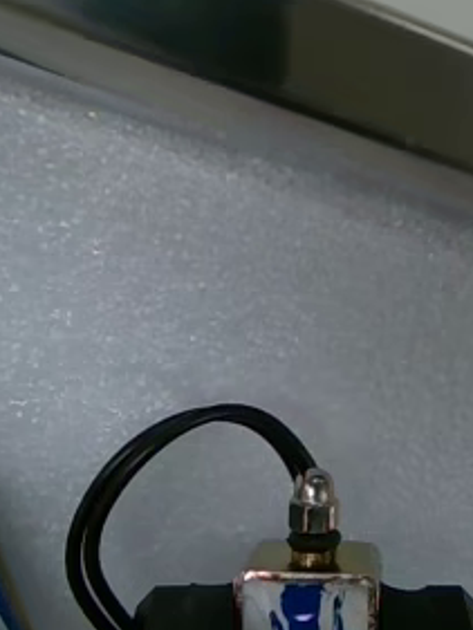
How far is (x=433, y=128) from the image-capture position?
0.280 ft

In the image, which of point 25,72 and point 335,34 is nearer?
point 335,34

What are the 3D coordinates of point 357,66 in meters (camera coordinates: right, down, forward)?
(0.012, -0.024, 0.082)

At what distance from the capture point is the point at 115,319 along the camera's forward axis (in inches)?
4.48

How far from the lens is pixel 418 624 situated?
0.097m

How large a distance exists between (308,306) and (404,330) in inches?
0.55

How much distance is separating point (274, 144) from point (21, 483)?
5.4 cm

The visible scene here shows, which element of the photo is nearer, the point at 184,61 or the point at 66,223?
the point at 184,61

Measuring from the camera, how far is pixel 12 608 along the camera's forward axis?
115 mm

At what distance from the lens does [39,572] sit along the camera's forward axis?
0.123m

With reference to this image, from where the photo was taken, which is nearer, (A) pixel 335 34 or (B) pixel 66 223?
(A) pixel 335 34

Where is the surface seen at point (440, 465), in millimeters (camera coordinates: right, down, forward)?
(29, 21, 125)

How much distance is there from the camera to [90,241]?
4.35 inches

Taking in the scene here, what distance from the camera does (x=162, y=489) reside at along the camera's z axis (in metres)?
0.121

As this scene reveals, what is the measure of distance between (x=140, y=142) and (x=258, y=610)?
5.5 cm

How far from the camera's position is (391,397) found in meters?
0.121

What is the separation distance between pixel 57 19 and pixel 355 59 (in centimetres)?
2.8

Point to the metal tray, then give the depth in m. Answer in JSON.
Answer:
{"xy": [357, 68], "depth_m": 0.082}
